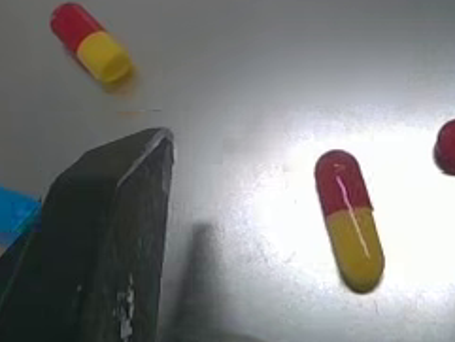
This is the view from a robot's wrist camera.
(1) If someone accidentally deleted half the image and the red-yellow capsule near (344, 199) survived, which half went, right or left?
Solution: left
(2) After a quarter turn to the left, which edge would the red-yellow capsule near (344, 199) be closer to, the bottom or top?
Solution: top
